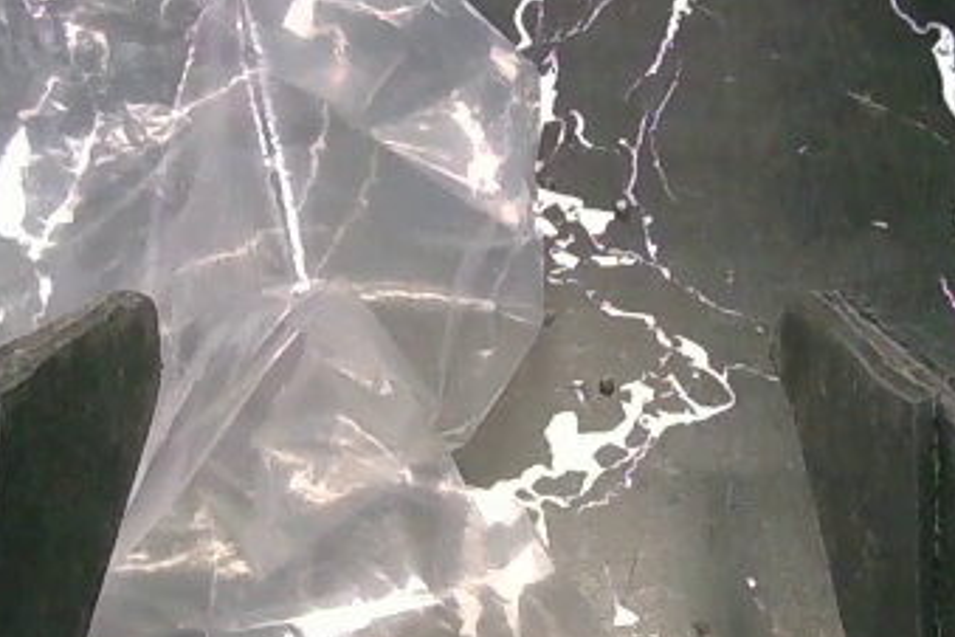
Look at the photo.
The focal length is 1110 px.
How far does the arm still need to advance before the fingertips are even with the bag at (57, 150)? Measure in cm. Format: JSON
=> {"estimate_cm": 7.2}
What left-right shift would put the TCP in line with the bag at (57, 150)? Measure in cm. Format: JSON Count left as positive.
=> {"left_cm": 9.0}
